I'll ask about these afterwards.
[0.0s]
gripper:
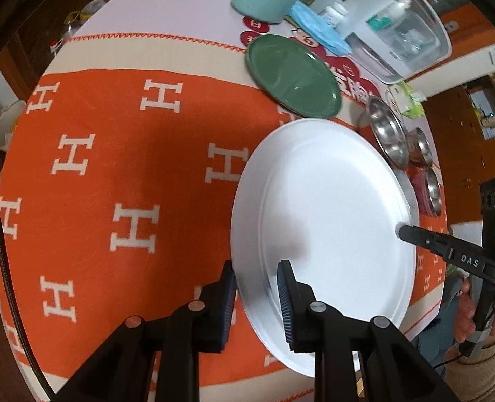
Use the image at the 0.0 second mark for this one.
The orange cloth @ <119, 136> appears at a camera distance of 7.3 inches.
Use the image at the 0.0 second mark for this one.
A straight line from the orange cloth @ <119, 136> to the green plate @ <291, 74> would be 10.6 inches long.
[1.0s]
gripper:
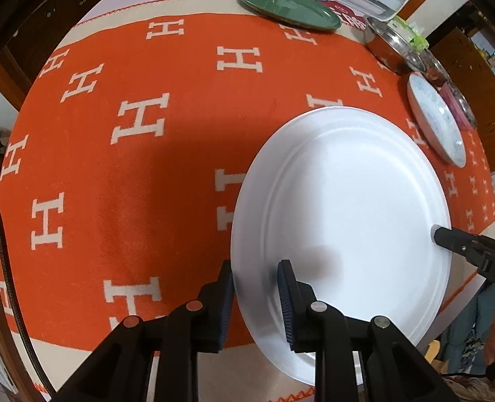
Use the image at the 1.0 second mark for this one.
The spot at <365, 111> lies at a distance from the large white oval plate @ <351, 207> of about 3.5 inches.
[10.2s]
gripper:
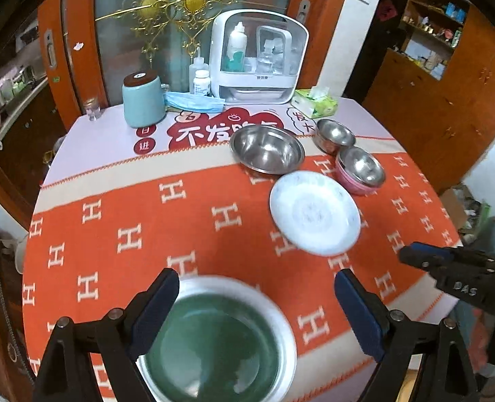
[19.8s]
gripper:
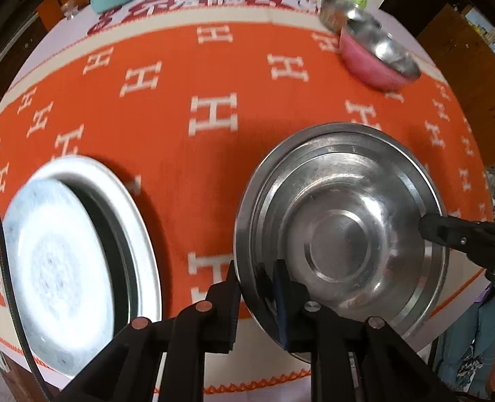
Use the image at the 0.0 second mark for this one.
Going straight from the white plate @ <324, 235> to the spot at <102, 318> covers 9.2 inches.
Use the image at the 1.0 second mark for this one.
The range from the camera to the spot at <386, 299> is 5.3 inches.
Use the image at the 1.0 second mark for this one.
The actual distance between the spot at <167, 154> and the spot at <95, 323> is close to 5.5 inches.
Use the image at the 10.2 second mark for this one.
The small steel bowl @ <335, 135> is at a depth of 19.6 inches.
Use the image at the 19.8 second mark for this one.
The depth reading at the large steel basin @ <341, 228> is 5.7 inches.
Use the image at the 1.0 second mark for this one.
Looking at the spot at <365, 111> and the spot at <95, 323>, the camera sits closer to the spot at <95, 323>.
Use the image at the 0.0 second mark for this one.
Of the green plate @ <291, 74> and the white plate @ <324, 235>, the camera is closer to the white plate.
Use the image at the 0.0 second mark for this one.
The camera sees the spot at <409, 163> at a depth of 16.5 inches.
